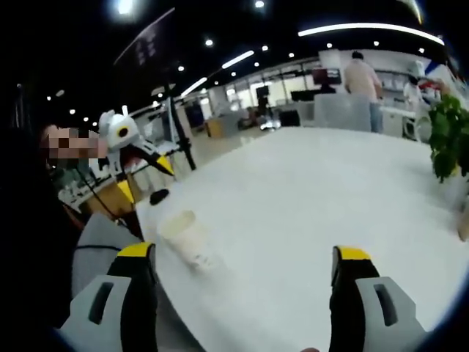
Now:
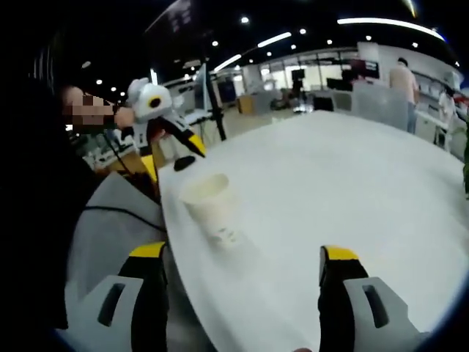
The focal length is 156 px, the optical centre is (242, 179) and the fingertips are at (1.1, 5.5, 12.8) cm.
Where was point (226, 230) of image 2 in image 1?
[201, 257]
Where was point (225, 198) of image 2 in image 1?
[196, 229]
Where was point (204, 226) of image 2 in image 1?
[182, 254]
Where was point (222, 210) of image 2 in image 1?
[195, 240]
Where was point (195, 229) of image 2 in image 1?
[176, 258]
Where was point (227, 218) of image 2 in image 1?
[201, 246]
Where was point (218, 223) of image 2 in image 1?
[194, 251]
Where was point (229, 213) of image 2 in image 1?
[203, 241]
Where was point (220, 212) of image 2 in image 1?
[194, 242]
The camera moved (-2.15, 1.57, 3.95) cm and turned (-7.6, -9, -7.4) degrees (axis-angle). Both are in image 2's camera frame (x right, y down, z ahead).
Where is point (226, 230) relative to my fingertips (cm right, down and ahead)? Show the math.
Match in image 1: (201, 257)
Lens distortion: too large to triangulate
Estimated depth ≈ 21.6 cm
Right of the camera ≈ -2.2 cm
Down from the camera ≈ 7.4 cm
Offset = (right, down, depth) - fingertips = (-2.2, 7.4, 21.6) - (1.1, 5.5, 12.8) = (-3.3, 1.9, 8.8) cm
Would closing now pinch that exact spot? no
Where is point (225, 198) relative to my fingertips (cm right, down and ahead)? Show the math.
Match in image 1: (196, 229)
Lens distortion: small
Without the rotation = (196, 229) rotated by (7.6, 9, 7.4) degrees = (218, 201)
Shift in x = 218 - 225 = -7 px, too small to triangulate
Estimated depth ≈ 19.0 cm
Right of the camera = (x - centre x) × depth / focal length = (225 - 242) × 19.0 / 156 = -2.1 cm
Down from the camera = (y - centre y) × depth / focal length = (198 - 179) × 19.0 / 156 = 2.3 cm
Offset = (right, down, depth) - fingertips = (-2.1, 2.3, 19.0) - (1.1, 5.5, 12.8) = (-3.2, -3.2, 6.2) cm
Would closing now pinch that exact spot? no
